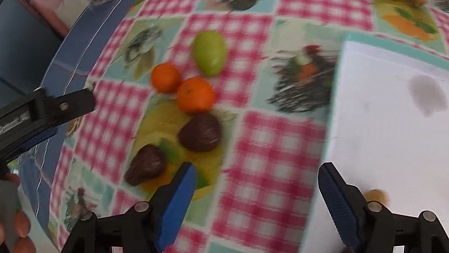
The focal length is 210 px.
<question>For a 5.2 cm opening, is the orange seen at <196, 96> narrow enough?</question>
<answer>yes</answer>
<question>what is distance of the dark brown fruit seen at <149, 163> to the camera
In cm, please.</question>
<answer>16.7 cm</answer>
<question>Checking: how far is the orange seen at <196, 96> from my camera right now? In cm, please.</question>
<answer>18.1 cm</answer>
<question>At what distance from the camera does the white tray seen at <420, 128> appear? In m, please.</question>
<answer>0.158 m</answer>
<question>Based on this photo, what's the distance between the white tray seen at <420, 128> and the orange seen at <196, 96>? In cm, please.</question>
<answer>22.2 cm</answer>
